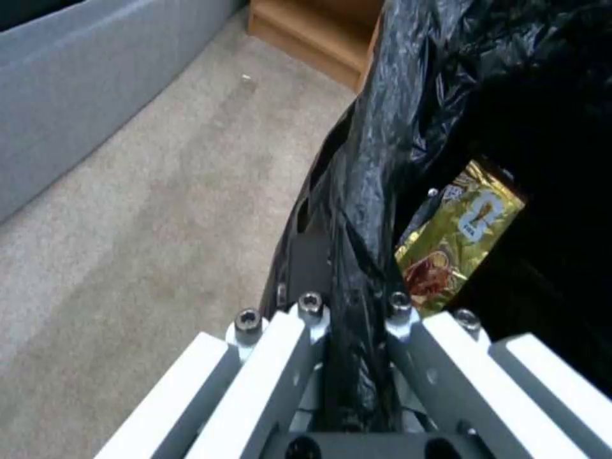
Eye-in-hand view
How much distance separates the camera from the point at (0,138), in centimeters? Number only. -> 42.3
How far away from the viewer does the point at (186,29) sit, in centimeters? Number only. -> 75.2
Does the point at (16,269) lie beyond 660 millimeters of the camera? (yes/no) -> No
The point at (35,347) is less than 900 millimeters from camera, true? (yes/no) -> Yes
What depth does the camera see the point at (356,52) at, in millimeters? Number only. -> 1010
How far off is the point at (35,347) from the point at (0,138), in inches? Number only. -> 8.7
